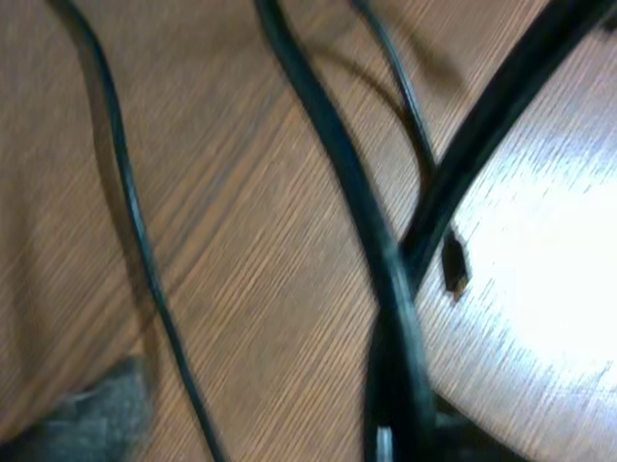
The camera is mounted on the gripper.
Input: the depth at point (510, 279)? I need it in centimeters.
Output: Maybe 21.2 centimeters.
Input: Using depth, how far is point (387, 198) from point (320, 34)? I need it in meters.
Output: Roughly 0.090 meters.
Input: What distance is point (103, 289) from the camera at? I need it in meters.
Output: About 0.180 meters.
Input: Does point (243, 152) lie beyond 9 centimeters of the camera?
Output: yep
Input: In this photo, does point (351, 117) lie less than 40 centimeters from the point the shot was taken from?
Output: yep
